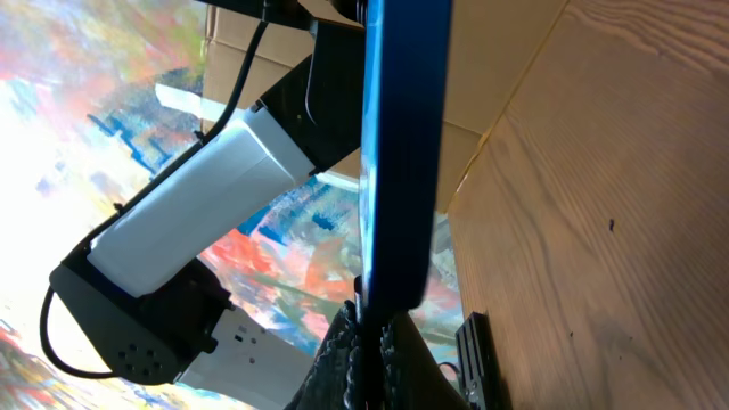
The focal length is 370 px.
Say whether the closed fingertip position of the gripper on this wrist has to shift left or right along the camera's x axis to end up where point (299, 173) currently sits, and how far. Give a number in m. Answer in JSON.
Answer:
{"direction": "left", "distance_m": 0.038}

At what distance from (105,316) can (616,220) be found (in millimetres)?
458

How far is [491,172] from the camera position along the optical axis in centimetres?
70.4

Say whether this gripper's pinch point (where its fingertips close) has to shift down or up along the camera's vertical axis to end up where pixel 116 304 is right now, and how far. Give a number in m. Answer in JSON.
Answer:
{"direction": "down", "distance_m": 0.039}

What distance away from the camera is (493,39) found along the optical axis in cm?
66.9

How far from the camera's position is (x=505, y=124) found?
2.323ft

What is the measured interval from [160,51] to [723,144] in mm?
913

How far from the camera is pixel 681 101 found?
33.8 cm

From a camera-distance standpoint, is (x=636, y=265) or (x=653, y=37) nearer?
(x=636, y=265)

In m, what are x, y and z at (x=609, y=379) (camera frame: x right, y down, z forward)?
(0.217, 0.154, 0.319)

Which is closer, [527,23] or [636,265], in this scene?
[636,265]

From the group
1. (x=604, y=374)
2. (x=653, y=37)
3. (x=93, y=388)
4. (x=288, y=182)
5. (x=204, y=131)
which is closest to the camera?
(x=288, y=182)

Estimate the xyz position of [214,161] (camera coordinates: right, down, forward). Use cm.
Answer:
(-9.3, -2.7, 23.3)

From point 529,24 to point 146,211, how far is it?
2.206ft

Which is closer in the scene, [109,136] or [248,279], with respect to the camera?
[109,136]

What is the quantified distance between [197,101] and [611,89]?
0.785 m

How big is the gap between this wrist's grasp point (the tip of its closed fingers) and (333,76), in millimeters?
152

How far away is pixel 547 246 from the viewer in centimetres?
46.5

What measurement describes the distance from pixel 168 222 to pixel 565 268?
0.407 m

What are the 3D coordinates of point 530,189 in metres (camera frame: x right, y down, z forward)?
(0.251, -0.020, 0.547)

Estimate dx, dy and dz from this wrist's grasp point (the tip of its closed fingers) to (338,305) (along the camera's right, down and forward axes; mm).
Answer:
(-70, 289, 1073)

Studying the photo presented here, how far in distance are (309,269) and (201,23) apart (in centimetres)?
68.0

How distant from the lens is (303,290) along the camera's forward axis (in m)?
1.147

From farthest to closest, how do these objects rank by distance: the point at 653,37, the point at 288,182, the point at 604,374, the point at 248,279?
the point at 248,279, the point at 653,37, the point at 604,374, the point at 288,182

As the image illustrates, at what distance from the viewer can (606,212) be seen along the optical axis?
384 mm

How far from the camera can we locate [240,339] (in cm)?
33.5

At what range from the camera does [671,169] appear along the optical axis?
32.6 centimetres
